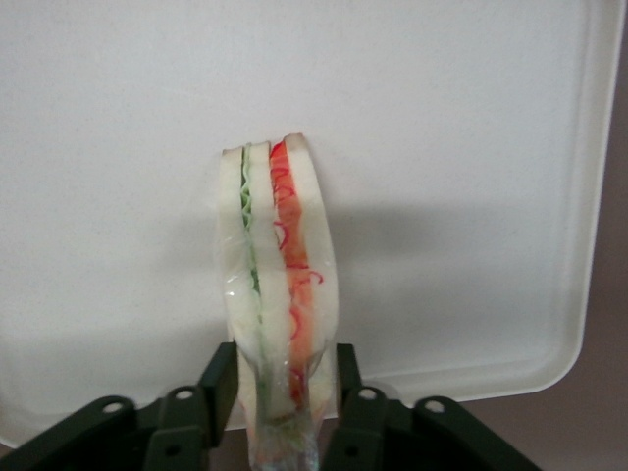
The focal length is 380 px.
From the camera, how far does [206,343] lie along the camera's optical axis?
0.235 metres

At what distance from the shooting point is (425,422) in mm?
102

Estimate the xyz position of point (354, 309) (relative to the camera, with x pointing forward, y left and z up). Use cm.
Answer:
(23.9, -2.4, -4.3)

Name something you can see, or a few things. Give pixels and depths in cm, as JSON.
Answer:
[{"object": "sandwich", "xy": [277, 285], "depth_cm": 14.8}]

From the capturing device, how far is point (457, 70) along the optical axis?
0.210m

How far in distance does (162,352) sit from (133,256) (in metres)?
0.063

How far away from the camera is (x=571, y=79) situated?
0.217 metres

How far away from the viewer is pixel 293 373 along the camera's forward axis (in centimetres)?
14.8

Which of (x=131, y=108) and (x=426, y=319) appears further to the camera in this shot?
(x=426, y=319)

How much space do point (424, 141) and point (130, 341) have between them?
211 millimetres

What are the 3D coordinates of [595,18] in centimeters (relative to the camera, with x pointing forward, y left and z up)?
(21.1, -15.4, 12.3)

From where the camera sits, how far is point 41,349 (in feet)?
0.741

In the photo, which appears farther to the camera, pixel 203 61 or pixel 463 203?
pixel 463 203

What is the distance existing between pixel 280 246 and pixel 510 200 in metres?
0.157

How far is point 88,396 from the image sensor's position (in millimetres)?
236

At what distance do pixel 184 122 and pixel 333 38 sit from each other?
0.296ft

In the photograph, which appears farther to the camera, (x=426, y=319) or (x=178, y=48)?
(x=426, y=319)

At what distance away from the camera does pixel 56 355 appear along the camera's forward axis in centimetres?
22.8
